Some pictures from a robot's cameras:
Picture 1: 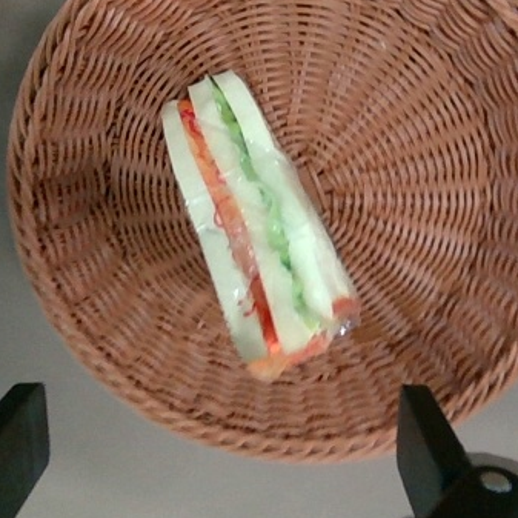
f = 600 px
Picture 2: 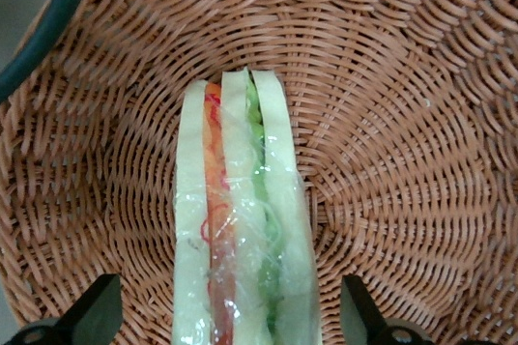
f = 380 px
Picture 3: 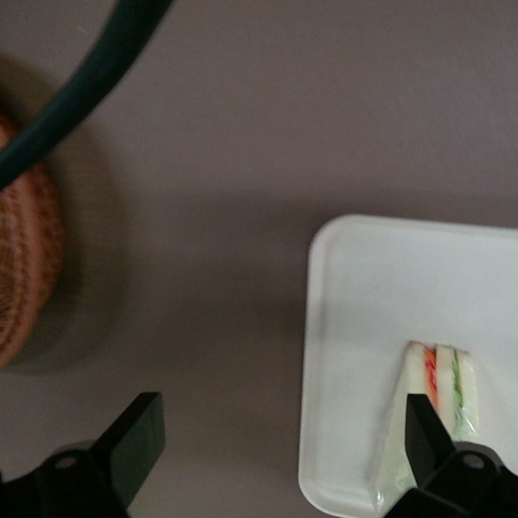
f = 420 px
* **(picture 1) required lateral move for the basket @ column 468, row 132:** right
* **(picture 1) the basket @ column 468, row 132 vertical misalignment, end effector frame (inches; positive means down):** -2.5
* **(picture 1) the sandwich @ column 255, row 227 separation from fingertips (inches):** 4.0
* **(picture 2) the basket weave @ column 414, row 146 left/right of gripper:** right
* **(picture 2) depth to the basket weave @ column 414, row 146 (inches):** 7.6
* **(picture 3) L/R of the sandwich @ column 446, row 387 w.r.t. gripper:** right
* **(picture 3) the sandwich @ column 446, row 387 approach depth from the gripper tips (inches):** 5.5
